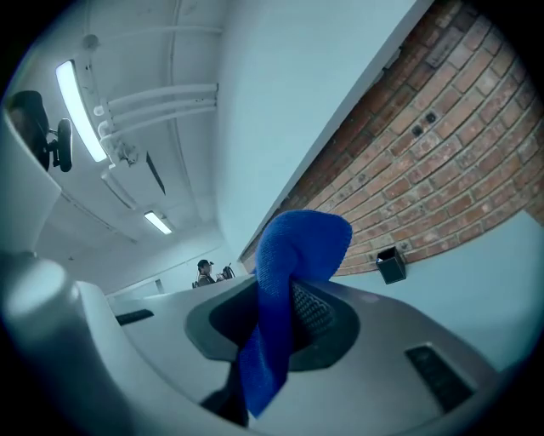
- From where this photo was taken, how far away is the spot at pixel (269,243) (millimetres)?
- Somewhere near 100 millimetres.
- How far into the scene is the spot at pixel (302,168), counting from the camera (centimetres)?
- About 65.1 centimetres.
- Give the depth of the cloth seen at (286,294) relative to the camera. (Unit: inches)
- Its depth is about 3.6 inches.
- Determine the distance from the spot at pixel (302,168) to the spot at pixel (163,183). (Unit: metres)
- Around 2.812 metres.
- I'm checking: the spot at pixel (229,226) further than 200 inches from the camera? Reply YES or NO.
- NO
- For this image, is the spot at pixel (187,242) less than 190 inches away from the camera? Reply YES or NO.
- YES
